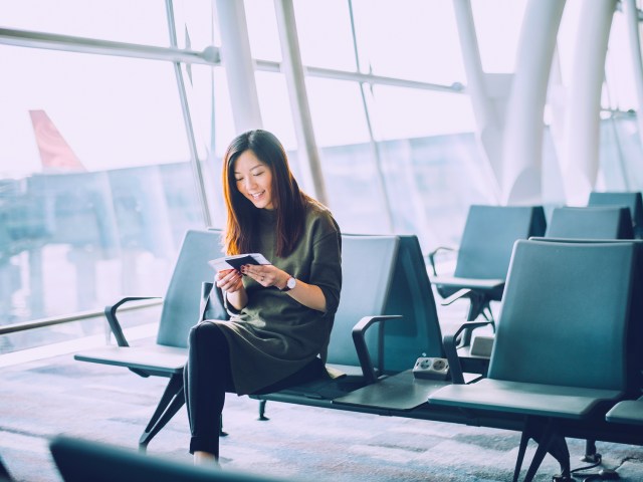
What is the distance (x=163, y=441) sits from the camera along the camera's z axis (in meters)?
3.78

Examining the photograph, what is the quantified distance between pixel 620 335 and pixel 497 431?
109cm

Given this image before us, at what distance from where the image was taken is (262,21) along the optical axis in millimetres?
7355

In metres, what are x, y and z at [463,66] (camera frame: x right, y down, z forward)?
(1.50, -1.84, 8.69)

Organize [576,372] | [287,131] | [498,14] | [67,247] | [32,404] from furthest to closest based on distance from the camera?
1. [498,14]
2. [287,131]
3. [67,247]
4. [32,404]
5. [576,372]

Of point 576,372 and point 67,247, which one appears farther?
point 67,247

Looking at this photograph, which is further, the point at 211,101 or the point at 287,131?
the point at 287,131

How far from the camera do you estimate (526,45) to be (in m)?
8.45

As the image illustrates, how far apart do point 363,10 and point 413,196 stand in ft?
8.40

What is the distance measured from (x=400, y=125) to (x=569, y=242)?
6.48 metres

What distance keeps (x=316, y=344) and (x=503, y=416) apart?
0.72 metres

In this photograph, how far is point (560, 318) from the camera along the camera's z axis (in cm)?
289

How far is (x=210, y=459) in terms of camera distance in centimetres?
261

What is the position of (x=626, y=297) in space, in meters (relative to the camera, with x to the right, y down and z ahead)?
(1.02, 0.19, 2.75)

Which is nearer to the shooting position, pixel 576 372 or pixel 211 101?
pixel 576 372

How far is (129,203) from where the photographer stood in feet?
22.5

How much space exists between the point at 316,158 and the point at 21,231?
90.7 inches

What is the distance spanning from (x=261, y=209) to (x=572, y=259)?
1.17 metres

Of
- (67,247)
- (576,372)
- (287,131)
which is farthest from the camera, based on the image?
(287,131)

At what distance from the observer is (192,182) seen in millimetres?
6672

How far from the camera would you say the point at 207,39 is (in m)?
6.50

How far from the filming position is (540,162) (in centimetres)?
865

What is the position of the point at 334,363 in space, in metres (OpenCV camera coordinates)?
(0.05, 0.51, 3.42)
